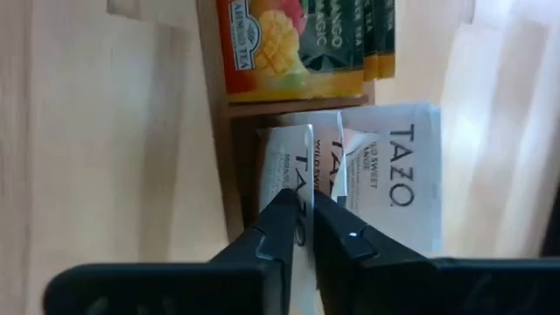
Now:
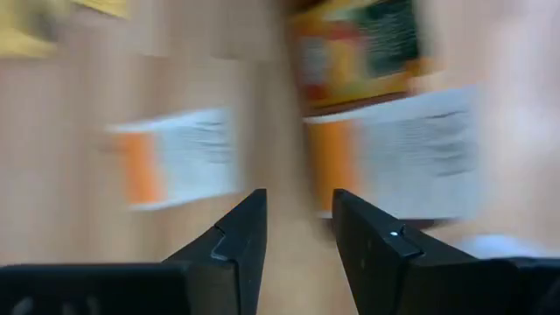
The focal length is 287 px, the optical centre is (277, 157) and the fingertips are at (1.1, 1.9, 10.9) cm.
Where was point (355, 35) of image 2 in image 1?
[296, 7]
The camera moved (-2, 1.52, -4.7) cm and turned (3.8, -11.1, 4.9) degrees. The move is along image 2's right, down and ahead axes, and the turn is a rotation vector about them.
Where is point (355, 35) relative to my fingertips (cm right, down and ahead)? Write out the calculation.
Same point in image 1: (296, 7)
Lens distortion: small
Corrected for the turn = (296, 7) rotated by (-3.8, 11.1, -4.9) degrees = (339, 23)
Shift in x = 339 - 355 = -16 px
Pixels from centre = 339 - 277 = 62 px
Depth = (focal length * move right - pixels from centre * move ahead) / shift = (287 * (-2) - 62 * (-4.7)) / (-16) = (-574 - (-291.4)) / (-16) = -282.6 / (-16) = 17.7 cm
Right of the camera = (x - centre x) * depth / focal length = (355 - 277) * 17.7 / 287 = 4.8 cm
Down from the camera = (y - centre y) * depth / focal length = (35 - 157) * 17.7 / 287 = -7.5 cm
From the fingertips = (right, down, depth) - fingertips = (4.8, -7.5, 17.7) - (1.1, 1.9, 10.9) = (3.7, -9.4, 6.8) cm
Between the fingers? no
